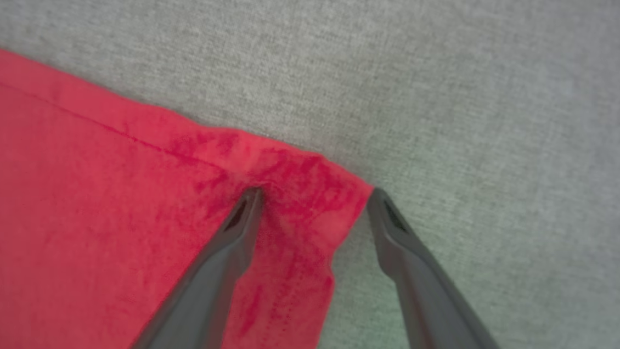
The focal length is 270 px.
Prompt: Give me the range from the camera to the spot at pixel <563, 173>. [inches]
Response: 4.0 in

Prompt: How much distance separates the camera from the spot at pixel <238, 55>? [inches]
Response: 3.5 in

Prompt: If I'm looking through this camera, how far away is the spot at pixel <484, 288>? [inches]
Response: 4.1 in

Prompt: Could you estimate how far the spot at pixel <320, 172> is from the camera? [inches]
Response: 3.7 in

Prompt: how far apart the spot at pixel <124, 313> and the spot at pixel <563, 173>
[inches]
Response: 6.9 in

Prompt: What depth does the camera see the spot at pixel <16, 197> at? [inches]
Response: 3.5 in

Prompt: Distance of the spot at pixel <91, 137> relative to the spot at pixel <238, 55>? [inches]
Response: 2.2 in

Prompt: Work out how far the spot at pixel <91, 137> is from the camera's viewpoint. [inches]
Response: 3.5 in

